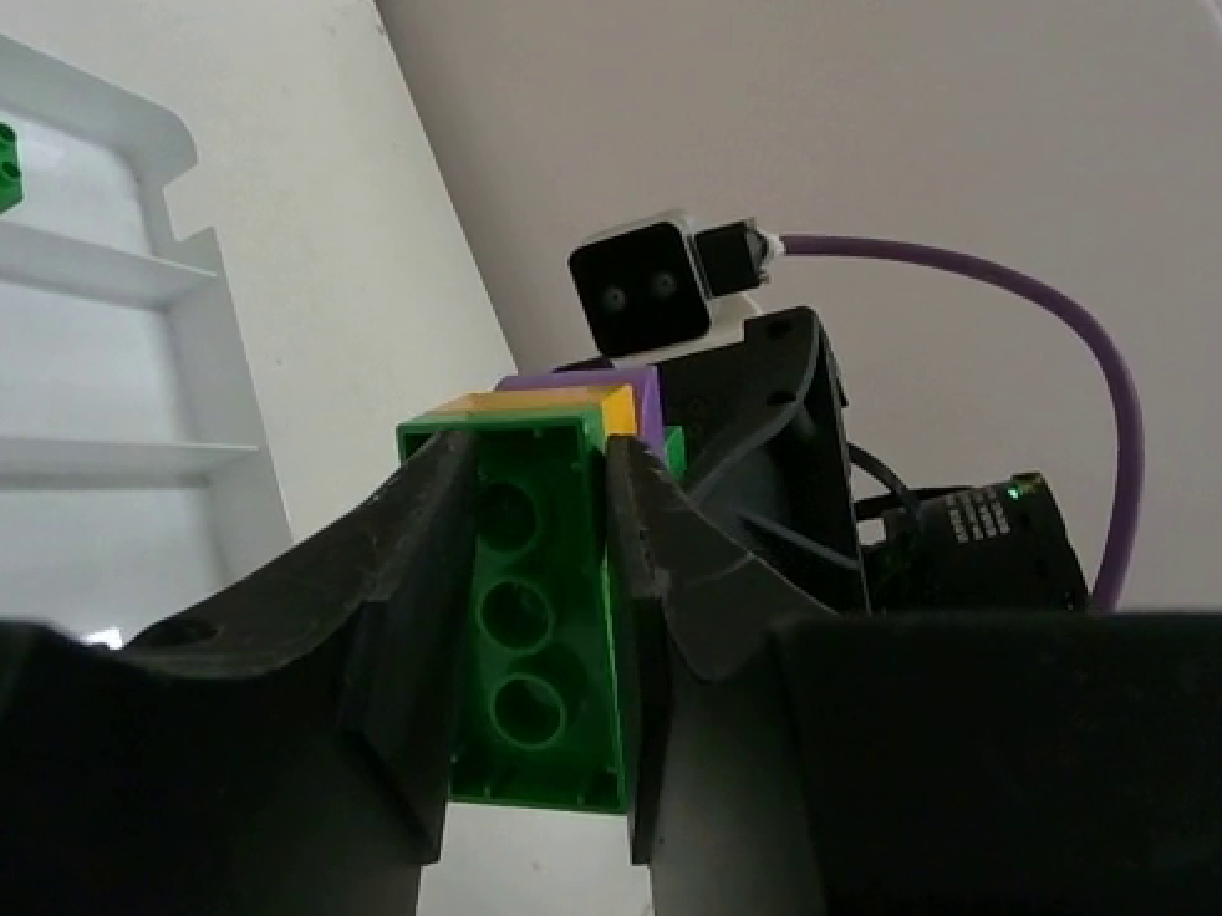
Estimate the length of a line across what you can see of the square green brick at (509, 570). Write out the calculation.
Actual size ~ 5.8 cm
Endpoints: (499, 412), (525, 804)
Apparent size = sqrt((525 - 499)**2 + (804 - 412)**2) = 393 px
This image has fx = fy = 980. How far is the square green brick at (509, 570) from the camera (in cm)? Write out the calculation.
Depth = focal length * actual size / apparent size = 980 * 5.8 / 393 = 14.5 cm
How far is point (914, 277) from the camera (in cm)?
69.4
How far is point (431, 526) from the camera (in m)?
0.104
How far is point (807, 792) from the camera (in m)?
0.037
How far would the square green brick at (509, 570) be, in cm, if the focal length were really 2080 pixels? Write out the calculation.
Depth = focal length * actual size / apparent size = 2080 * 5.8 / 393 = 30.7 cm
